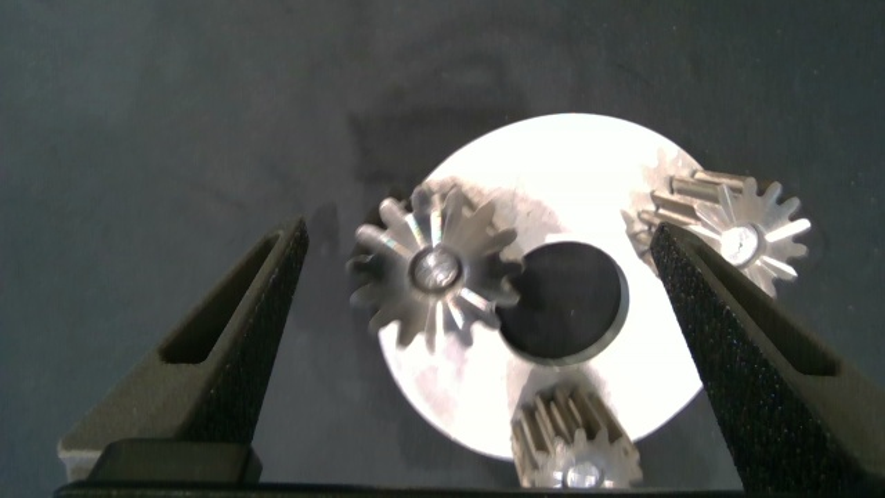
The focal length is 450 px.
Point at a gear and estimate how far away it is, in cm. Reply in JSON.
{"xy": [434, 270], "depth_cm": 13.5}
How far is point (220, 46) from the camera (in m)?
0.147
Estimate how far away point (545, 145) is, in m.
0.154
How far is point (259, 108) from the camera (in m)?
0.152
